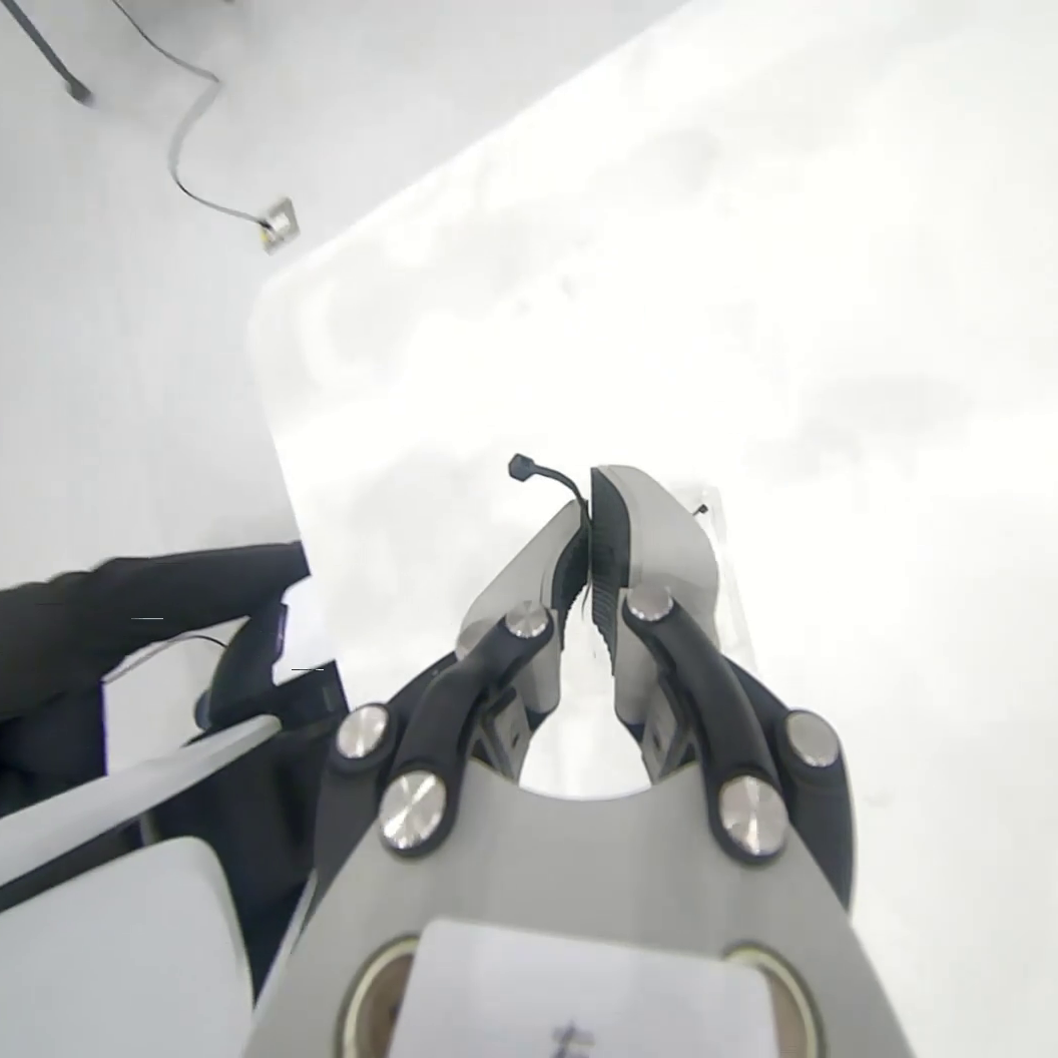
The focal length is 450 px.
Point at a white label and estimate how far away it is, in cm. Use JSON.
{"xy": [488, 990], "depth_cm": 4.3}
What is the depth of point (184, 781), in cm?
36.0
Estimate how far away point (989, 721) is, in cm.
21.7
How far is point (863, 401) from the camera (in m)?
0.242
